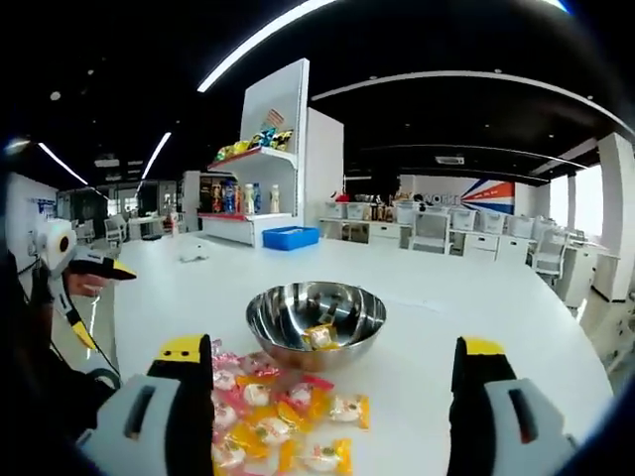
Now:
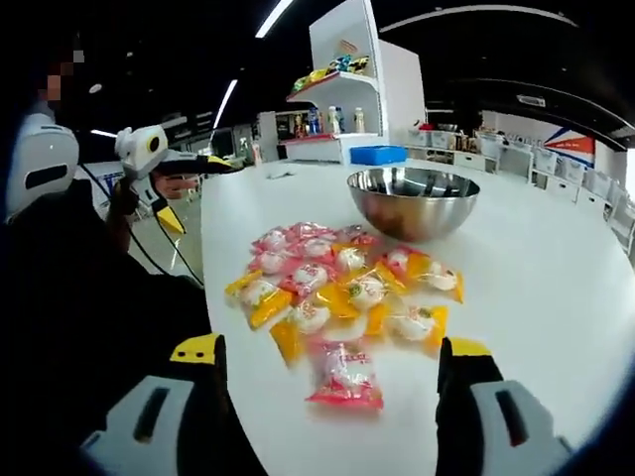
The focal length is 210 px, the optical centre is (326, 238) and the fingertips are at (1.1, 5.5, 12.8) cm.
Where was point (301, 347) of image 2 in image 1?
out of view
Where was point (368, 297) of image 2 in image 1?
[275, 439]
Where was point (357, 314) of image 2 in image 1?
[269, 451]
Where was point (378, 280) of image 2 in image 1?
[282, 421]
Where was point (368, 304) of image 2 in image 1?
[277, 442]
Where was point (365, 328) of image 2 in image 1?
[278, 464]
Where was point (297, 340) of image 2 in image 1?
out of view
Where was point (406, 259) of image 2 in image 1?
[308, 396]
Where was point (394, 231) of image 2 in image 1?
[296, 367]
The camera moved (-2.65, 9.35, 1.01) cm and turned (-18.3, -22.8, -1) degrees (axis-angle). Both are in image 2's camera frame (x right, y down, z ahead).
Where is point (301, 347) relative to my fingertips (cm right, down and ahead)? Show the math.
In image 1: out of view, so can't triangulate
Depth by eye ≈ 15.0 cm
Right of the camera ≈ -2.0 cm
Down from the camera ≈ 8.7 cm
Offset = (right, down, depth) − fingertips = (-2.0, 8.7, 15.0) − (1.1, 5.5, 12.8) = (-3.1, 3.2, 2.2) cm
If I closed now, would that point be between the fingertips? no
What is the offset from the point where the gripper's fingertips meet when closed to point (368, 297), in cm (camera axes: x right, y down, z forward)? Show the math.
In image 1: (275, 439)
Lens distortion: too large to triangulate
Depth by eye ≈ 18.7 cm
Right of the camera ≈ 3.9 cm
Down from the camera ≈ 5.5 cm
Offset = (right, down, depth) − fingertips = (3.9, 5.5, 18.7) − (1.1, 5.5, 12.8) = (2.8, 0.0, 5.9) cm
If I closed now, would that point be between the fingertips? no
